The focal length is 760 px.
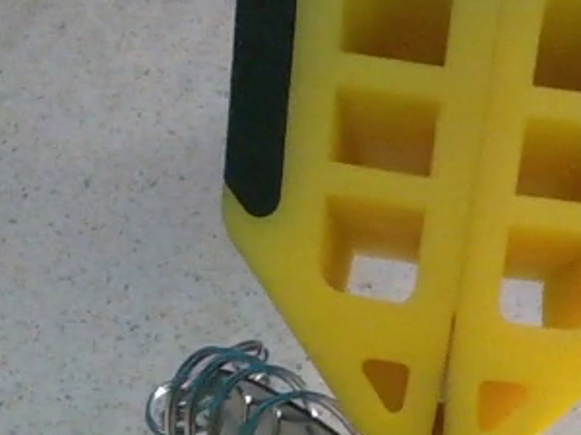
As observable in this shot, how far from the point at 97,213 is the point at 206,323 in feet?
0.37

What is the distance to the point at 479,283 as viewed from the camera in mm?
75

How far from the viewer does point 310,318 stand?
7.9cm

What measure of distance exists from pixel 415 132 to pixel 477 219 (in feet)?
0.04

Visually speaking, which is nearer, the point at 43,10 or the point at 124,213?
the point at 124,213

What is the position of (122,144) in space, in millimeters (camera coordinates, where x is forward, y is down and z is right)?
(498, -46, -102)

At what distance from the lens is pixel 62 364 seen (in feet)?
1.30

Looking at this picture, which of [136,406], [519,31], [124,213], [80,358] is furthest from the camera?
[124,213]

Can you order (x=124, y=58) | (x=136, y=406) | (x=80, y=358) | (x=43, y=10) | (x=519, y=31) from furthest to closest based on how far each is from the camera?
(x=43, y=10) → (x=124, y=58) → (x=80, y=358) → (x=136, y=406) → (x=519, y=31)

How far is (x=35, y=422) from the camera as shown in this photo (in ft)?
1.24

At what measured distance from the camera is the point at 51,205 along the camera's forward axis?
1.563 ft

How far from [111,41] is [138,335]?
0.27 metres

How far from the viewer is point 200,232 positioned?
1.413 feet

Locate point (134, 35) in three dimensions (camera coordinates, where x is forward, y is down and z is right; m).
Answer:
(0.574, -0.131, -0.110)

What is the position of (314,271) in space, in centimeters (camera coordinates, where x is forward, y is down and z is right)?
(7.8, 0.6, 0.3)

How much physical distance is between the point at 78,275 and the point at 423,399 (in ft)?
1.24

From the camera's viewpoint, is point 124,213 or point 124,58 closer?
point 124,213

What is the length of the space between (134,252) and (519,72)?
0.38 meters

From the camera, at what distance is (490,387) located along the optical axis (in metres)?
0.08

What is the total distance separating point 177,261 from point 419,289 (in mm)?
353

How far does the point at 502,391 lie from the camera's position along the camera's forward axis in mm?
78

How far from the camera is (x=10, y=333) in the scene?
0.42m

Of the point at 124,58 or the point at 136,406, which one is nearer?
the point at 136,406
